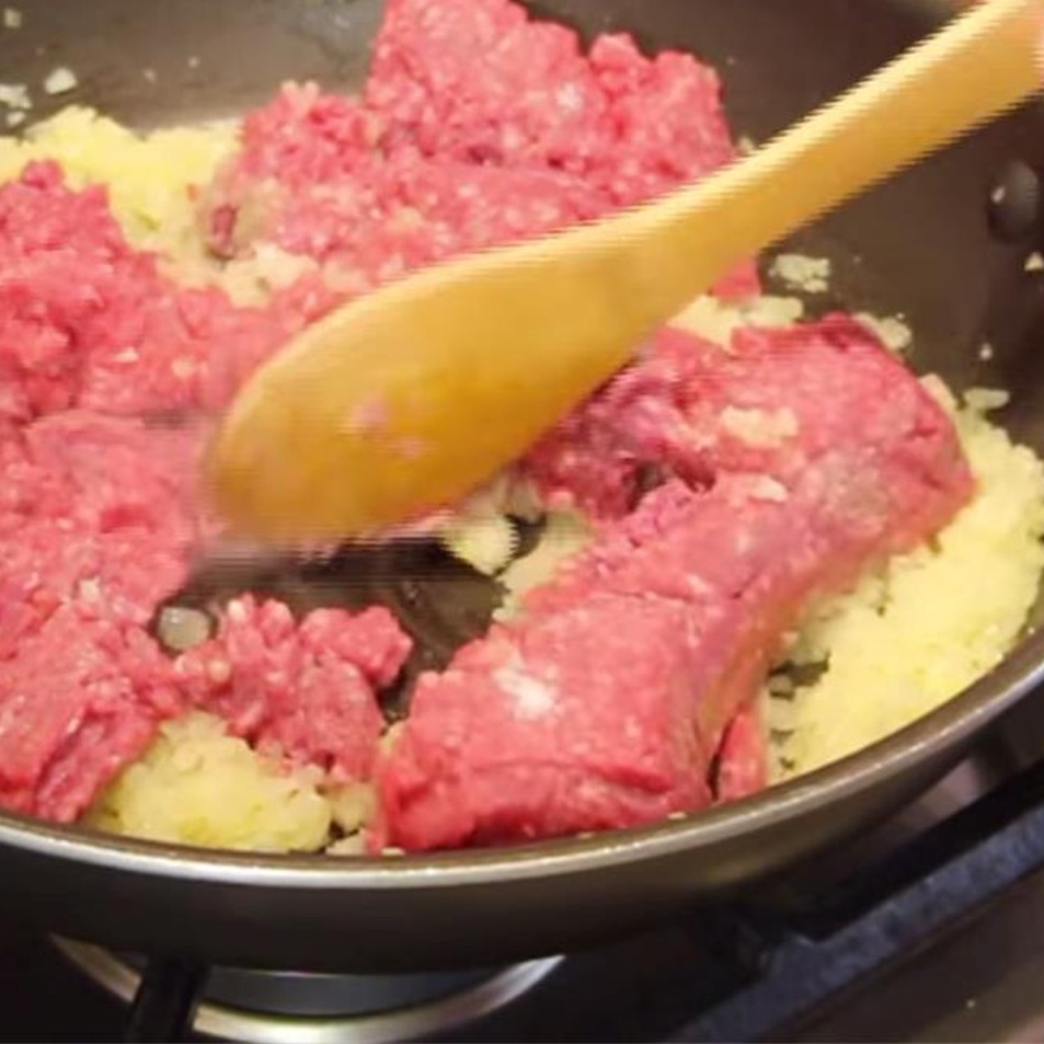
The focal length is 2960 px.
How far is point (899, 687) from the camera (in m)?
0.47
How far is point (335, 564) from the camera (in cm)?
49.9
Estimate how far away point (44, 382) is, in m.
0.52
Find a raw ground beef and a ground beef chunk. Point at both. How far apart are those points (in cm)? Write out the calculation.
Raw ground beef: pixel (116, 515), depth ~ 49.8 cm
Ground beef chunk: pixel (677, 598), depth ~ 47.0 cm
Gap across the image ~ 9.2 cm
Depth gap = 49.8 - 47.0 = 2.8 cm
Straight-line distance = sqrt(gap across the image**2 + depth gap**2) = sqrt(9.2**2 + 2.8**2) = 9.6 cm
